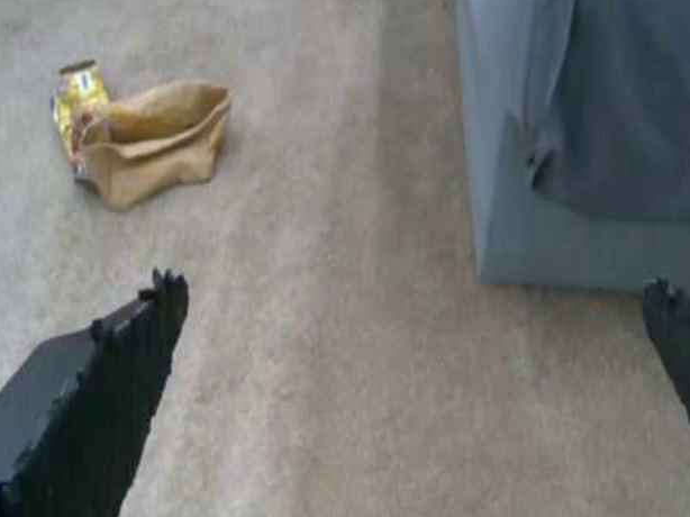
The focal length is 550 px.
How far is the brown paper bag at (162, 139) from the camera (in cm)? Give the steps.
Actual size ≈ 17.4 cm
Opposite edges: (87, 167), (228, 116)
Size in pixels = √((228 − 87)² + (167 − 116)²) = 150 px
Depth = focal length × actual size ÷ size in pixels = 550 × 17.4 ÷ 150 = 63.8 cm
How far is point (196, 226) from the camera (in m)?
0.651
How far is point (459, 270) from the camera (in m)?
0.614
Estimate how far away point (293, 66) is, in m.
0.833
